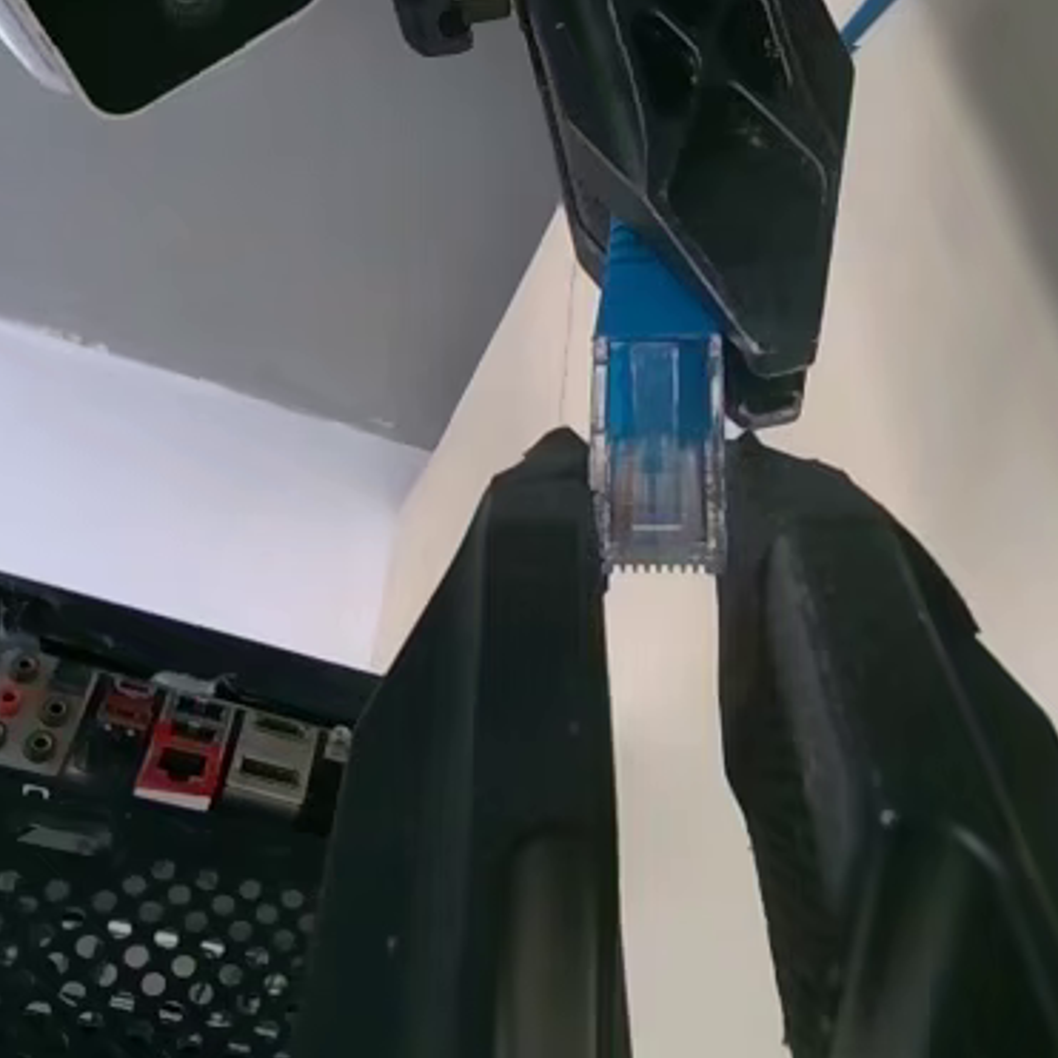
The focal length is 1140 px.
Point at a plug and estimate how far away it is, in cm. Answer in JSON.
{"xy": [657, 446], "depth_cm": 9.1}
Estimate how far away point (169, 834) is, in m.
0.271
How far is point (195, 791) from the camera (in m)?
0.283
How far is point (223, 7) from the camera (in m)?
0.158
